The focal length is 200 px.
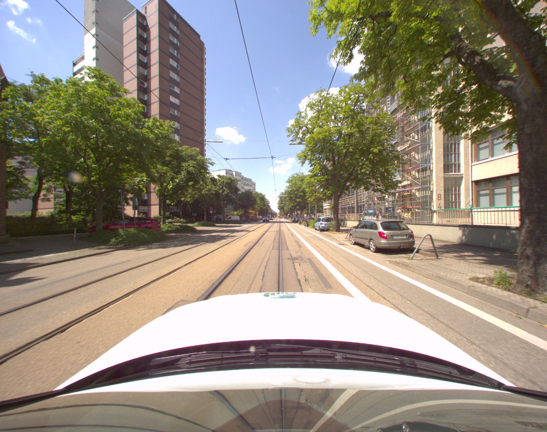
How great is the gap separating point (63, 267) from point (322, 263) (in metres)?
8.60

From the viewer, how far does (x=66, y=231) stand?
16.6 meters

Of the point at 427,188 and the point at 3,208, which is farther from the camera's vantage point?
the point at 427,188

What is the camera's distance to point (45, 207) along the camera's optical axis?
2271 inches

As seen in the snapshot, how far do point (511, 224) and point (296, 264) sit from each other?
19799 millimetres

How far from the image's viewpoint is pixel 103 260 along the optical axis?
25.5 feet

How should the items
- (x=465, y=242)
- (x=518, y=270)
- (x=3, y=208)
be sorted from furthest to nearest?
(x=3, y=208) → (x=465, y=242) → (x=518, y=270)

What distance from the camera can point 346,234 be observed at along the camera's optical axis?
16473 mm

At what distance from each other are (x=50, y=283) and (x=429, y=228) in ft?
53.2

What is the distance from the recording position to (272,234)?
17.7 meters

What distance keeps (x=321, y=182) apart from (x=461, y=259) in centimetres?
1526

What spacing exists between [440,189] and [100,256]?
2549 centimetres

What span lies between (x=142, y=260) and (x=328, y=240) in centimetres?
1026

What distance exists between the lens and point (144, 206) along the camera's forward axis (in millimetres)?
45453

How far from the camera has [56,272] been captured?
19.7 ft

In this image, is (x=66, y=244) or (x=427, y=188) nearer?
(x=66, y=244)

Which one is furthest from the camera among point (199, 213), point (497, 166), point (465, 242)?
point (199, 213)

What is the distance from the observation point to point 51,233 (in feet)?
50.7

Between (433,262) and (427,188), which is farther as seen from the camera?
(427,188)

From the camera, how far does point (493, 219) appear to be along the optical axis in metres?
17.1

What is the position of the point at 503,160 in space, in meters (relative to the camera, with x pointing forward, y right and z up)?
(16.37, 18.08, 4.30)

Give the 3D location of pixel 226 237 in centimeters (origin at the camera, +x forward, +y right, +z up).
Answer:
(1529, -376, -171)

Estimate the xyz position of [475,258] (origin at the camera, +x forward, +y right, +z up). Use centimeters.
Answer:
(673, 652, -142)
